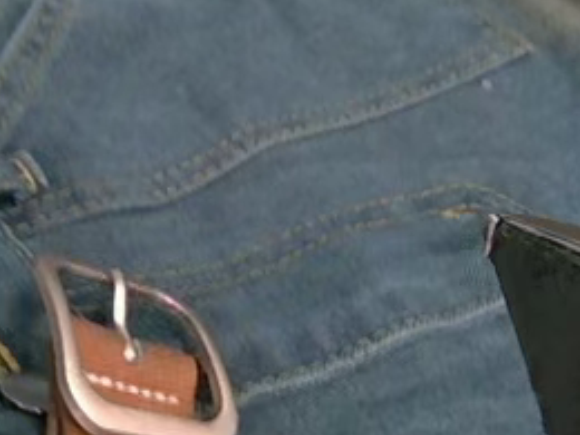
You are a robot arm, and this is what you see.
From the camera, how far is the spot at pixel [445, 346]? About 21.0 centimeters.
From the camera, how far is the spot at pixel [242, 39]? About 28.7 centimeters.
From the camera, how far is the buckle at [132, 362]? About 16.1 centimeters.
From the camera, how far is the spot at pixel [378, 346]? About 20.6 centimeters.
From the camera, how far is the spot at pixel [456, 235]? About 23.9 centimeters.
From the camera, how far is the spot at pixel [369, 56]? About 29.4 centimeters.
